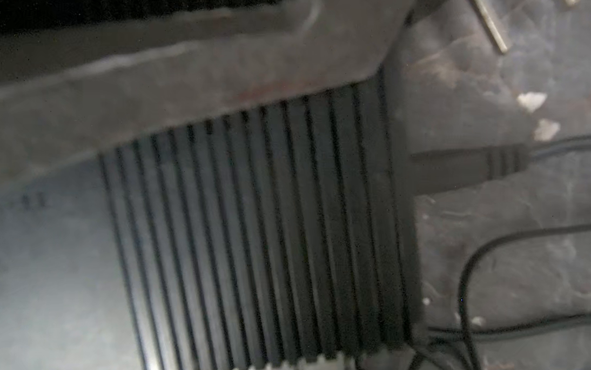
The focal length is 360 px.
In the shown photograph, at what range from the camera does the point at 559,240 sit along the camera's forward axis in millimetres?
81

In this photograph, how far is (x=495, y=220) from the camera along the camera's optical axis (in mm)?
83

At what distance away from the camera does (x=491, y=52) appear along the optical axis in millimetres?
79

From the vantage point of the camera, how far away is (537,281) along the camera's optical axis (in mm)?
83

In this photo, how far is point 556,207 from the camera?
0.081m

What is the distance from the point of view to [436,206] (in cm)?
8.5

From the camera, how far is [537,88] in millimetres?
79

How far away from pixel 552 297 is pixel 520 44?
5.8 cm

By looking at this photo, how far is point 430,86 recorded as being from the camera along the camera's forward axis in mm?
82

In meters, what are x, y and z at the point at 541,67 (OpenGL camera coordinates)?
(0.056, 0.025, -0.078)

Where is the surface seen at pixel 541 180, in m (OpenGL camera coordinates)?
(0.059, 0.001, -0.080)

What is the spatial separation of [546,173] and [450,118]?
0.026 meters

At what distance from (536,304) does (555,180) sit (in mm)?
30

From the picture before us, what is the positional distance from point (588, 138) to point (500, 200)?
0.079 ft
